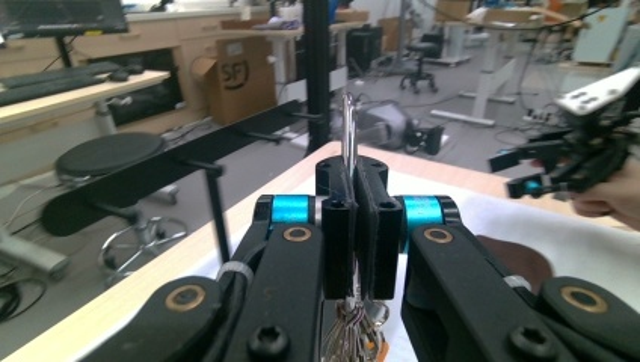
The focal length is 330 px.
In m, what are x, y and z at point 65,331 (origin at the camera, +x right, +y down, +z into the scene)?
(-0.268, 0.159, 0.343)

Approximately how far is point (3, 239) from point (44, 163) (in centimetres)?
34.2

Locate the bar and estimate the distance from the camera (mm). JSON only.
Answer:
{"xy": [181, 159], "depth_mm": 237}

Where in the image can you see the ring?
(347, 131)

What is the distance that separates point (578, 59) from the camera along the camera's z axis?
3.690m

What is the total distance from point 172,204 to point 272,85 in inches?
55.11

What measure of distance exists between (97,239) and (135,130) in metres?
1.192

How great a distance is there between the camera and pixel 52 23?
1.289 meters

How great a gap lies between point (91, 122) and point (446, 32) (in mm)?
4296

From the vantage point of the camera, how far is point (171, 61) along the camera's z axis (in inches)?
93.23

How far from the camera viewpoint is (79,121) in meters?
1.513

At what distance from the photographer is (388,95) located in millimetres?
3222

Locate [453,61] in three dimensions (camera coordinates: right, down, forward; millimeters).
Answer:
(1710, -1539, 4182)

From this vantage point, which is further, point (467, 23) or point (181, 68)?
point (181, 68)

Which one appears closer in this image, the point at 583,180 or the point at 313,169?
the point at 583,180

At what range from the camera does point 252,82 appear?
8.338 feet

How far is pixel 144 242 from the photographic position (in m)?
1.213

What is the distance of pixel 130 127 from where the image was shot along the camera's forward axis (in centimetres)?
235.5

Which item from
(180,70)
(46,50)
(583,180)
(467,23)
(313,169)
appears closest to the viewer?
(583,180)
